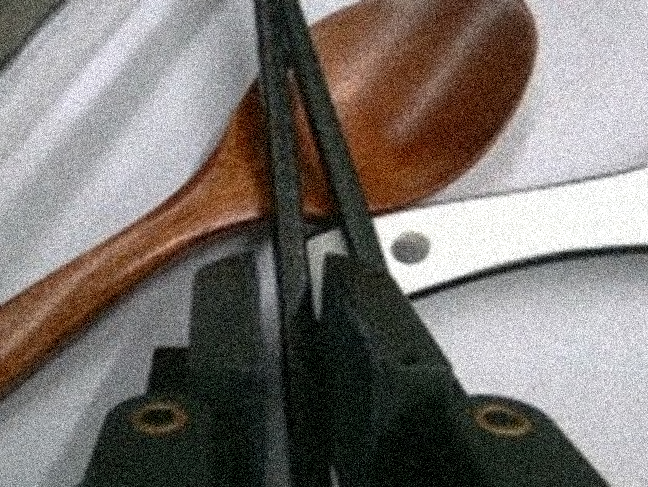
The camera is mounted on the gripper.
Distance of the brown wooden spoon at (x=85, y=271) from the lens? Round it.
10 cm
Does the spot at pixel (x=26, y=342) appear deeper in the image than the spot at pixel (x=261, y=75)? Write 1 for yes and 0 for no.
0
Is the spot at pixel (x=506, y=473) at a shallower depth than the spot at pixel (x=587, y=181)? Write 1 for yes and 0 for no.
1
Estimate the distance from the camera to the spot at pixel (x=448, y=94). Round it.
13 cm
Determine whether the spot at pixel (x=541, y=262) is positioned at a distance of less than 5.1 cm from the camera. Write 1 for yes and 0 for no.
0
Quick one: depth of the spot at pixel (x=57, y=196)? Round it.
12 cm
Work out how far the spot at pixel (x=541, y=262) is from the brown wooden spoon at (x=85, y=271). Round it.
7 cm
